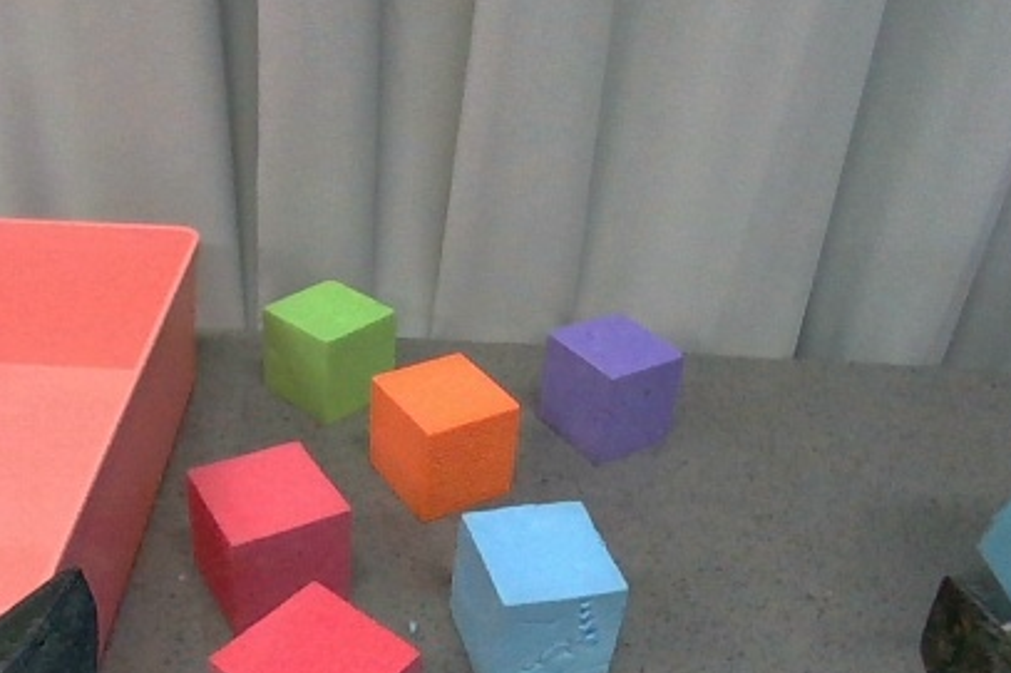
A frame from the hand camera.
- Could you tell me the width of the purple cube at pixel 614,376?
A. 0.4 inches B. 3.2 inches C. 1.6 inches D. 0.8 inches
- B.
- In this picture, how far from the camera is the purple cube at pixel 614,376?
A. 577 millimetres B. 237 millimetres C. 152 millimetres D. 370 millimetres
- A.
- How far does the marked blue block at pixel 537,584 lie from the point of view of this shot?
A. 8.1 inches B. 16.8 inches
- B.
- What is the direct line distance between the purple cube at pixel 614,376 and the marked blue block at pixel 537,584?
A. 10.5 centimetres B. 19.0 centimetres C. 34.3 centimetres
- B.
